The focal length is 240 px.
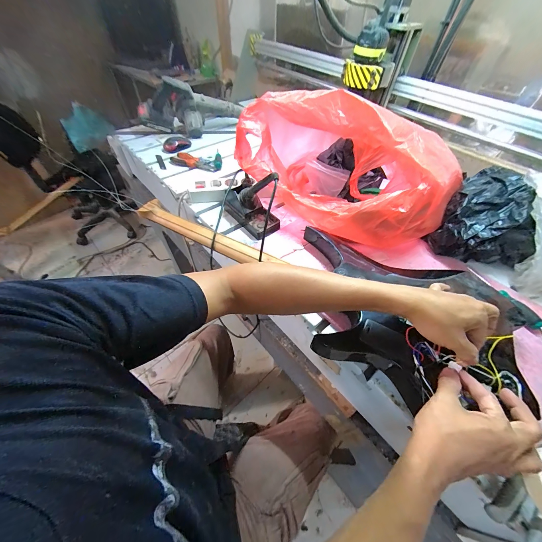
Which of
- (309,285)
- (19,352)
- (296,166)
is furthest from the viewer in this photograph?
(296,166)

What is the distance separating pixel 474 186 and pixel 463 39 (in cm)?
74.0

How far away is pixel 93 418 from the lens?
0.607 ft

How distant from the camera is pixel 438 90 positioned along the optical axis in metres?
0.67

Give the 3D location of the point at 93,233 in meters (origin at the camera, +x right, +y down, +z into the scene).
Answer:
(-1.124, -0.235, 1.498)

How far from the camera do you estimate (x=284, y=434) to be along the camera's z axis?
0.57 m

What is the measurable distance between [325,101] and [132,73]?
1305mm

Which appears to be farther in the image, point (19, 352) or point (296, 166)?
point (296, 166)

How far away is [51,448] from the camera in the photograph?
153mm

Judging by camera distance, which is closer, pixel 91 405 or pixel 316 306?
pixel 91 405

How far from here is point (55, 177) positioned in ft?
4.24

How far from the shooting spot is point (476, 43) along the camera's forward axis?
2.698ft

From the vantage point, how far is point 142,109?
2.455 feet

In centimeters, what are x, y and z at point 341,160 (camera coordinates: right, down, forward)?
(17.6, -27.7, 59.4)

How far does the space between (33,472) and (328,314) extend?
38.5cm

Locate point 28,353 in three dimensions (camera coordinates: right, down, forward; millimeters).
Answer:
(-176, 60, 172)

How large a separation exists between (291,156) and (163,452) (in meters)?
0.70

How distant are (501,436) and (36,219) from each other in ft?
7.05

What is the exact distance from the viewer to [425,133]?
44.8 centimetres

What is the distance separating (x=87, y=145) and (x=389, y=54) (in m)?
1.70

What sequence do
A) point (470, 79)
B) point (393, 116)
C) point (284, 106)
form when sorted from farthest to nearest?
point (470, 79) → point (284, 106) → point (393, 116)

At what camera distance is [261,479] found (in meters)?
0.48

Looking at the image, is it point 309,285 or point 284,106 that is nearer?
point 309,285
